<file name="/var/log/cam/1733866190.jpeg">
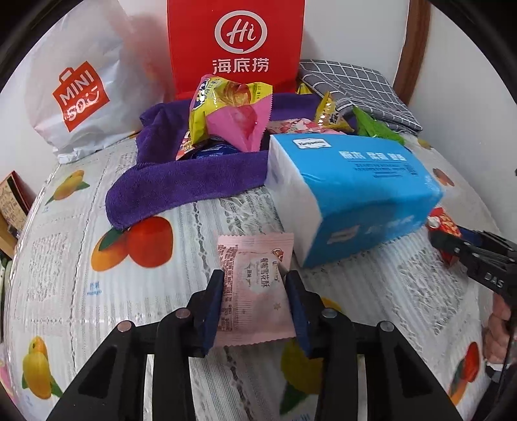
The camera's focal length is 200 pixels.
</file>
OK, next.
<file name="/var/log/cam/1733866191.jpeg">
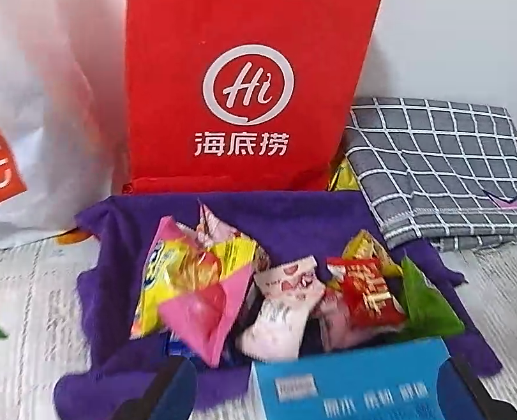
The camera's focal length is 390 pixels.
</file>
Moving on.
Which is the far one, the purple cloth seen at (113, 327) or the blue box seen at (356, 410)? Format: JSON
{"result": "purple cloth"}
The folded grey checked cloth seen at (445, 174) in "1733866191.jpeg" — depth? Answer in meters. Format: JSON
{"result_m": 0.475}
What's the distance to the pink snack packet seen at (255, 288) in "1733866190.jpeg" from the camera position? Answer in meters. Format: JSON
{"result_m": 0.105}
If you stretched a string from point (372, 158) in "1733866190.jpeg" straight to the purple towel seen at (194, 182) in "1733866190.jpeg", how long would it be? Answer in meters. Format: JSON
{"result_m": 0.145}
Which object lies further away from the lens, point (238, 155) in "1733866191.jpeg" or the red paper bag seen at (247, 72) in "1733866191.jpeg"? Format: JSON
{"result": "point (238, 155) in \"1733866191.jpeg\""}
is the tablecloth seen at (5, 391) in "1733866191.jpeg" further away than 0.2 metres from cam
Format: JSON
{"result": true}
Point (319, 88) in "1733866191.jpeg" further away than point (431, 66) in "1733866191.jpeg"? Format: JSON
{"result": false}
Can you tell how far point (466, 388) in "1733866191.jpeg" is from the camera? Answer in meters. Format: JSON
{"result_m": 0.082}
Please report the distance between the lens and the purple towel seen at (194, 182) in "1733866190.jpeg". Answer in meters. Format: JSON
{"result_m": 0.159}
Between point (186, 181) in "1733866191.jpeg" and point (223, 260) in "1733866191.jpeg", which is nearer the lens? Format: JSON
{"result": "point (223, 260) in \"1733866191.jpeg\""}
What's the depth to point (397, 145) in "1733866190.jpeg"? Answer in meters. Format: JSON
{"result_m": 0.156}
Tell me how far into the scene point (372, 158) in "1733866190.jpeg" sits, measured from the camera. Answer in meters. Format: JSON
{"result_m": 0.127}
